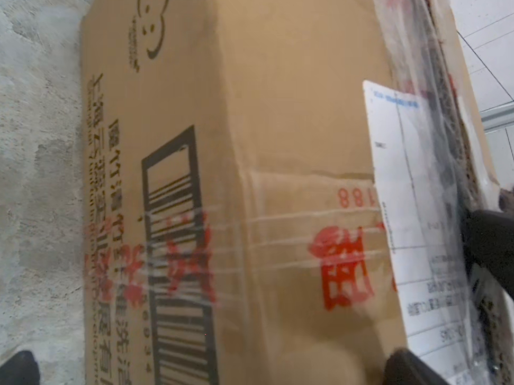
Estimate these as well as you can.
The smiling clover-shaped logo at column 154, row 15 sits 10 centimeters from the gripper's fingertips.
